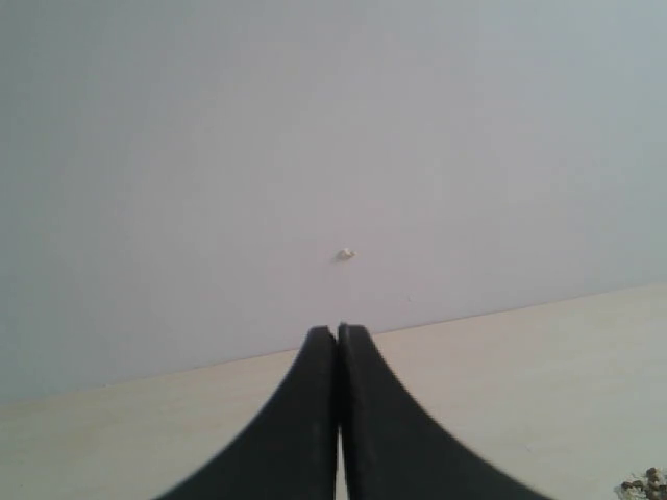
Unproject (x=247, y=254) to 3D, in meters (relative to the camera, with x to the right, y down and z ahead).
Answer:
(-0.123, 0.041, 0.748)

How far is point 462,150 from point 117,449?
59.5 centimetres

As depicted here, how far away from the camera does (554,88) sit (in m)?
0.746

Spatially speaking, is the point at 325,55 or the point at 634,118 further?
the point at 634,118

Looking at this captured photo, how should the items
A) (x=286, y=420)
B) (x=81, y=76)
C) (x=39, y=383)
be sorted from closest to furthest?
(x=286, y=420), (x=81, y=76), (x=39, y=383)

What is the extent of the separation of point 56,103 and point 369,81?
0.404 meters

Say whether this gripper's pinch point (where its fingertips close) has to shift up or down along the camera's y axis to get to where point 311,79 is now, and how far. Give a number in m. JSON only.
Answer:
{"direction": "up", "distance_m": 0.230}

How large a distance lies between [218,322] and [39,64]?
0.414m

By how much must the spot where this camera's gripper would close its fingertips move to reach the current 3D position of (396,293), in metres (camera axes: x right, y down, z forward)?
(0.100, 0.072, 0.684)

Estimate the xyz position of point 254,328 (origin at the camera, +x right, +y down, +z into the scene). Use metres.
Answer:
(-0.117, 0.155, 0.782)

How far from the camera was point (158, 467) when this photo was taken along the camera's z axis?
56.2 centimetres

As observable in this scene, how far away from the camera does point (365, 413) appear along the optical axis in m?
0.080

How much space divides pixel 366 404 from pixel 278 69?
2.127 feet

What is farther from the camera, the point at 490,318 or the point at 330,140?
the point at 490,318

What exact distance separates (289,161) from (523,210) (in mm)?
370

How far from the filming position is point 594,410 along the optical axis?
0.561 meters

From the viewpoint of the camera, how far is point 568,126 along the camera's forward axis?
2.511ft

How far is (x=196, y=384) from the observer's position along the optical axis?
2.403 feet

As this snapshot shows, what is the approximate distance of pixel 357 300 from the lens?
797mm

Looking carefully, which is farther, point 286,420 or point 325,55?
point 325,55

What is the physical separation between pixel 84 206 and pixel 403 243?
1.486 feet

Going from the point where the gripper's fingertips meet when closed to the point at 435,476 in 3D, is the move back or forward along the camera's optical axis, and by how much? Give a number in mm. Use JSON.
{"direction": "back", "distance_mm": 58}

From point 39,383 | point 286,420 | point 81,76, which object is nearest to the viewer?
point 286,420

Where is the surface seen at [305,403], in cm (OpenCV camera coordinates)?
(-0.4, 2.8, 8.3)

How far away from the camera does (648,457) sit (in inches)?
19.08

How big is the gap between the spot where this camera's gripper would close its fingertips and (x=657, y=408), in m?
0.578

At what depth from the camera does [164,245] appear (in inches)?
28.55
